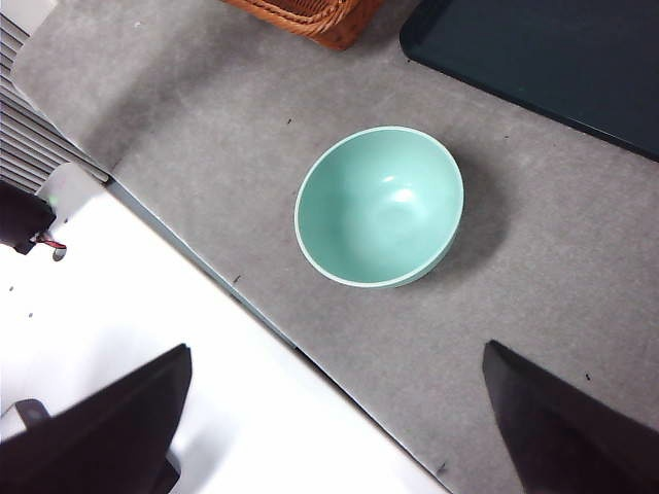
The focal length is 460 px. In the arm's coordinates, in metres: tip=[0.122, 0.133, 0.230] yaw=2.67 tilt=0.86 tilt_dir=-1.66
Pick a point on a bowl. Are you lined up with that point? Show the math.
Bowl: pixel (378, 205)
Spot straight below the gripper: (467, 412)
Gap right in the image ≈ -0.051 m
Gap up in the image ≈ 0.156 m
Image right, in the arm's axes = (cos(yaw), sin(yaw)) = (cos(2.67), sin(2.67)) = (-0.891, 0.454)
Image up, in the arm's axes = (-sin(yaw), cos(yaw)) = (-0.454, -0.891)
Move = gap right × image right + gap up × image up = -0.051 × (-0.891, 0.454) + 0.156 × (-0.454, -0.891) = (-0.025, -0.162) m
Target = tip + move = (0.122, 0.133) + (-0.025, -0.162) = (0.097, -0.029) m
Distance to move = √((-0.025)² + (-0.162)²) = 0.164 m
Lined up (within 0.02 m)? 0.164 ≥ 0.02, so no
